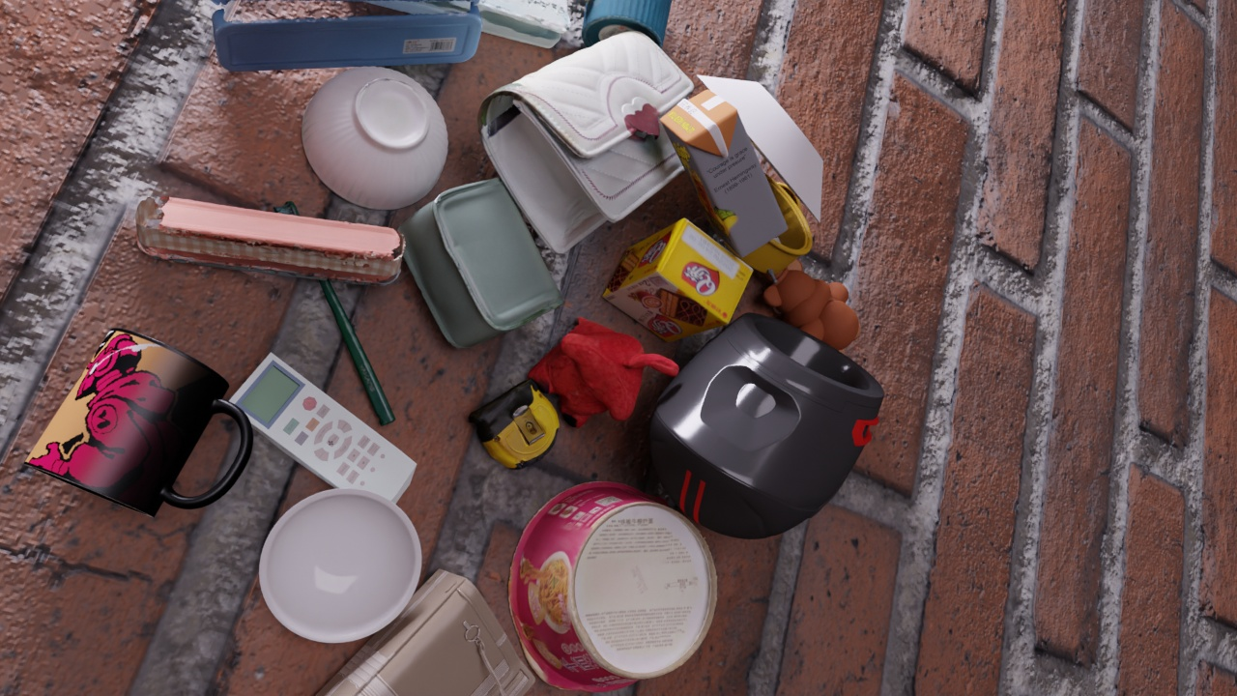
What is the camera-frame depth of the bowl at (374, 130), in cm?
71.4
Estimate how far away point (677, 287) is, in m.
0.769
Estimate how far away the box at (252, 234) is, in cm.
66.2
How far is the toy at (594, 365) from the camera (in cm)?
74.8
